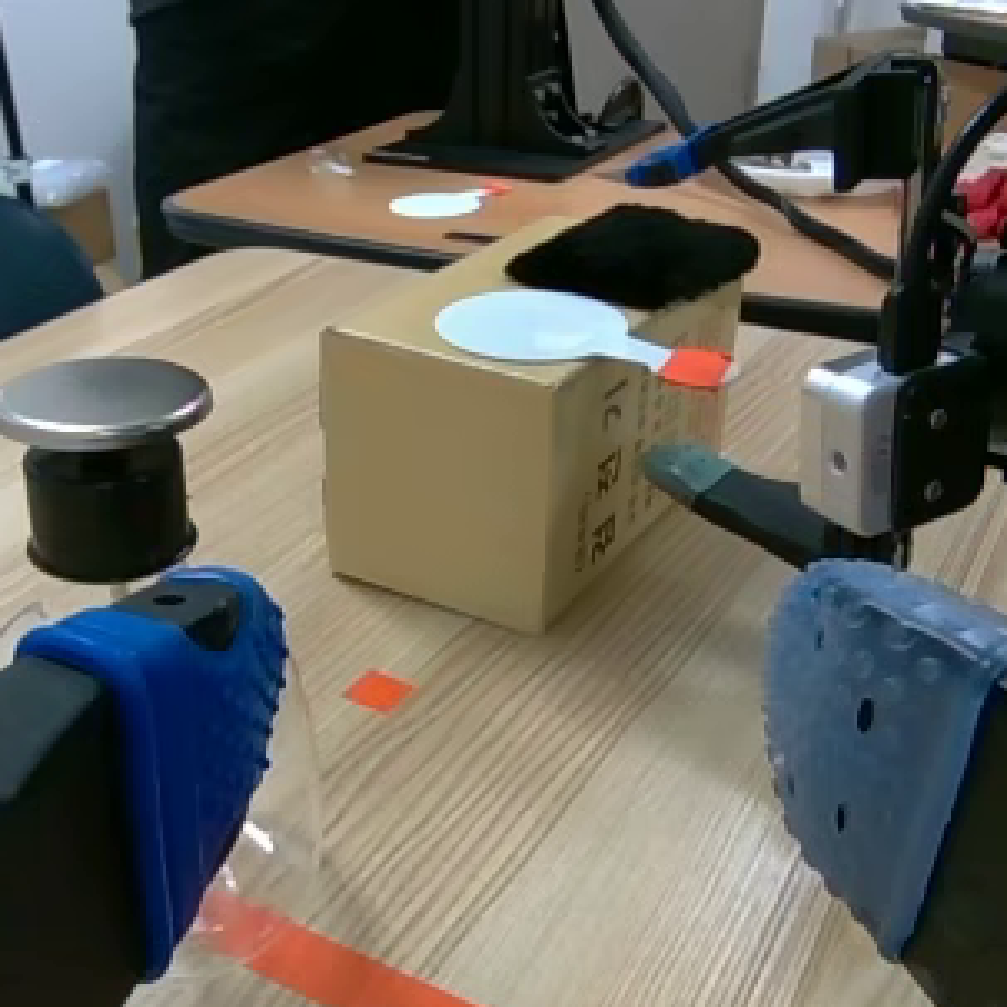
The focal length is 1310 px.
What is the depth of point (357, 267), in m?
0.881
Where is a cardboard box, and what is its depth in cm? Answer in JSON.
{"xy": [490, 486], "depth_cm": 46.7}
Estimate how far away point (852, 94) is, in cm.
36.6
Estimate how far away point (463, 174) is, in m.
1.087
